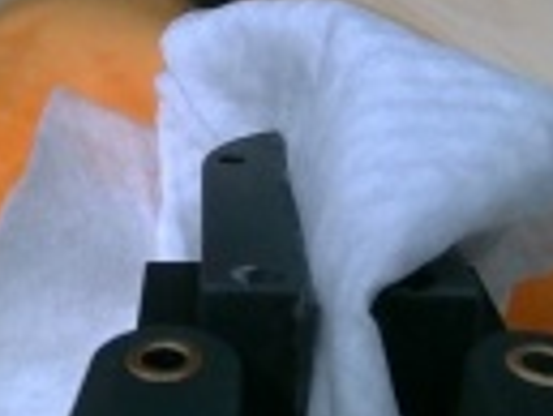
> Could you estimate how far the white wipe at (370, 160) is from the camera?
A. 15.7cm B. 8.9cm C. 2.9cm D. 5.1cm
B.
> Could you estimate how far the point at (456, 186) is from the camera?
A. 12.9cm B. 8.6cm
B.
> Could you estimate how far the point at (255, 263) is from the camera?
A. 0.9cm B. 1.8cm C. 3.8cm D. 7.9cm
D.
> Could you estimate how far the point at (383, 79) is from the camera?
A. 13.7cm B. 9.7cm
B.
